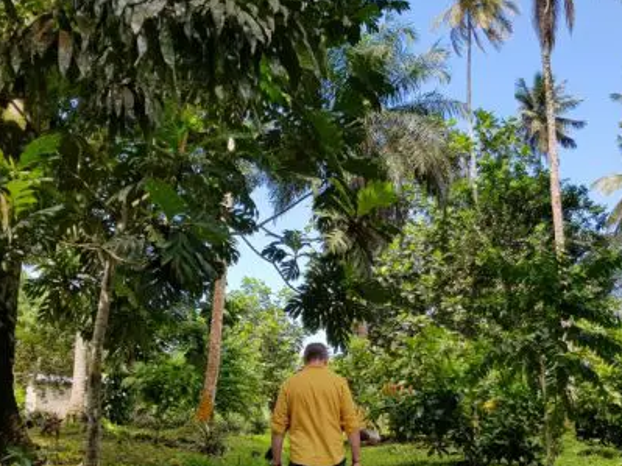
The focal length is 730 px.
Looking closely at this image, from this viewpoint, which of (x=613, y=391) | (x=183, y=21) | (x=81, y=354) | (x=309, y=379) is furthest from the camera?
(x=81, y=354)

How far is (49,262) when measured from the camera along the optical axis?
8.46 meters

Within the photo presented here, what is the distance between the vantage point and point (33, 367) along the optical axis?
27.8 m

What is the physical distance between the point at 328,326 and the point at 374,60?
7.80ft

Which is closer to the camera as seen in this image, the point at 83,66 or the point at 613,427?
the point at 83,66

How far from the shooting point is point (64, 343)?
21.1m

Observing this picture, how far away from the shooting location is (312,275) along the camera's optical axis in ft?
20.1

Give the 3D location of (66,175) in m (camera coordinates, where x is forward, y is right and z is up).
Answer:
(6.25, -1.98, 0.46)

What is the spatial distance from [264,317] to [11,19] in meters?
21.9

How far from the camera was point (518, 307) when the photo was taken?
372 inches

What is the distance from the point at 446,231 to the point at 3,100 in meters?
18.5

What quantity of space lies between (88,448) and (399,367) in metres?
7.09

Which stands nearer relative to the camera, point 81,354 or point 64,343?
point 81,354

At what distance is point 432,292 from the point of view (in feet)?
70.2

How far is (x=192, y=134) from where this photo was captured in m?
6.68

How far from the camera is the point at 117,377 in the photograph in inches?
620

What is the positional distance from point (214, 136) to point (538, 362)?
17.9 feet

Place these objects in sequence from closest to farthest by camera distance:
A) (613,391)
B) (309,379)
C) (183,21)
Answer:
(183,21)
(309,379)
(613,391)

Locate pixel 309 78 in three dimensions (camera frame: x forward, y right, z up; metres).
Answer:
(5.28, 0.00, 1.08)

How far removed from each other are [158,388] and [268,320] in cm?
1035

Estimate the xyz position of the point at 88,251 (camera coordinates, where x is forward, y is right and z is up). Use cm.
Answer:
(824, -241, -22)

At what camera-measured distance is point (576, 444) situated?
14627 mm

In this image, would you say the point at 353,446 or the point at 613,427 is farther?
the point at 613,427
